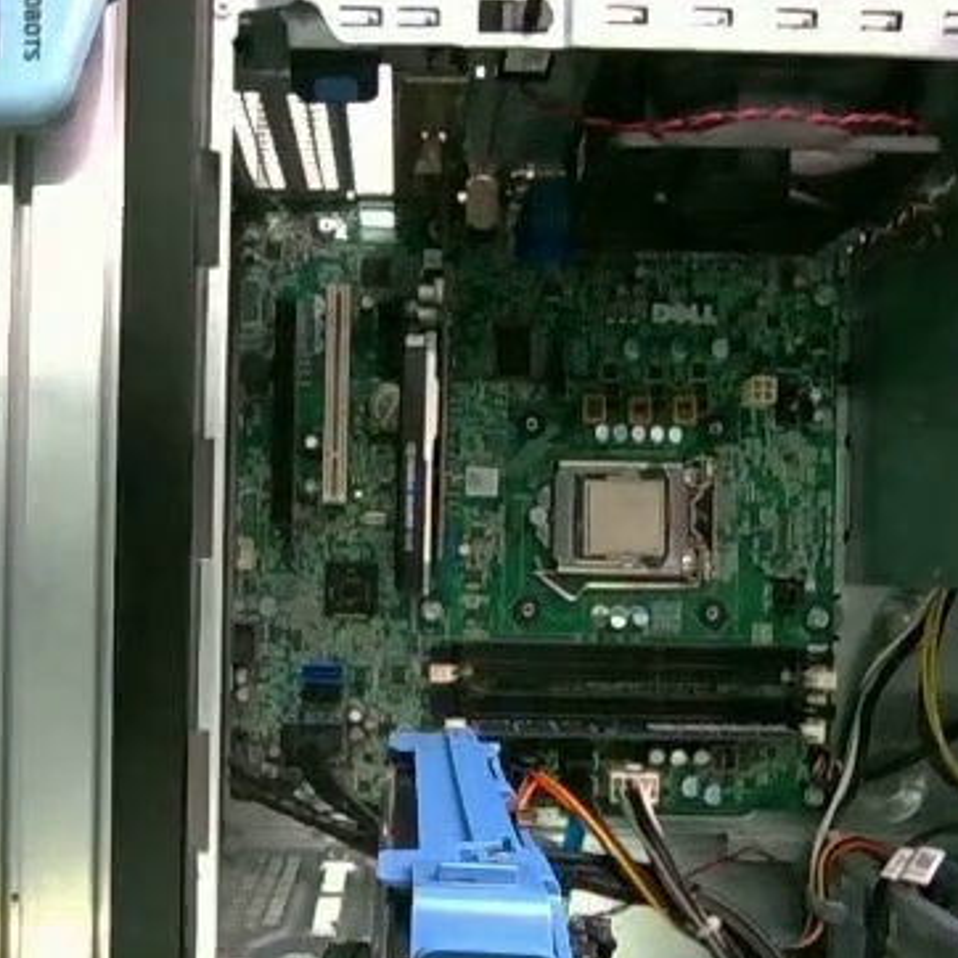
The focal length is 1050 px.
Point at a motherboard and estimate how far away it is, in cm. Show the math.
Pixel: (538, 485)
Edge pixels: (522, 760), (542, 263)
Size in the image = sqrt((542 - 522)^2 + (760 - 263)^2) = 497 px
True size: about 19.9 cm
Depth = focal length * true size / size in the image = 1050 * 19.9 / 497 = 42.0 cm
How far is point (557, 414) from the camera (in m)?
0.424
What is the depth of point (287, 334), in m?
0.418
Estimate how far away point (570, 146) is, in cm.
35.0
